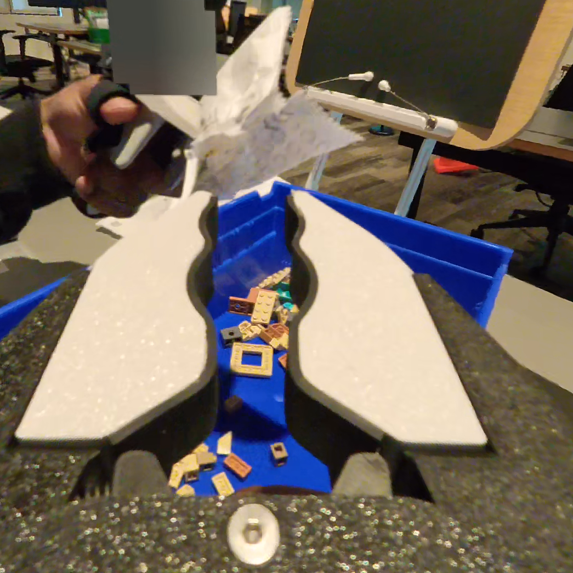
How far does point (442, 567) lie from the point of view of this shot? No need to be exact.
about 5 centimetres
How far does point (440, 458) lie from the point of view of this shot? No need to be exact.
about 7 centimetres
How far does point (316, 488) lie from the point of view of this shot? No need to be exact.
about 28 centimetres
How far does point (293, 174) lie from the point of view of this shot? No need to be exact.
about 256 centimetres
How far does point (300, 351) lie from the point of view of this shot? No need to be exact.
about 8 centimetres
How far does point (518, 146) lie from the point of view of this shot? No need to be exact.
about 143 centimetres
